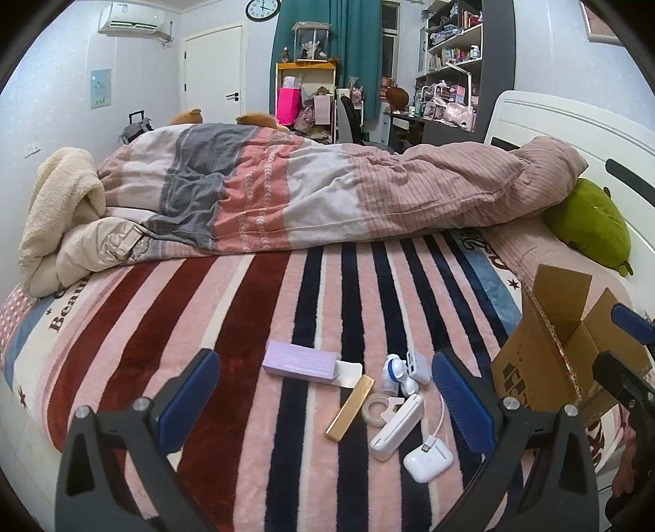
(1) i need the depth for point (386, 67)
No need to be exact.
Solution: 1998 millimetres
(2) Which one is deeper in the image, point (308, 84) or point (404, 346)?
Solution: point (308, 84)
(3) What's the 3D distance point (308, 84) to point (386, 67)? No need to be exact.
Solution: 898 millimetres
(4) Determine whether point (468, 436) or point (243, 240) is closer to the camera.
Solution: point (468, 436)
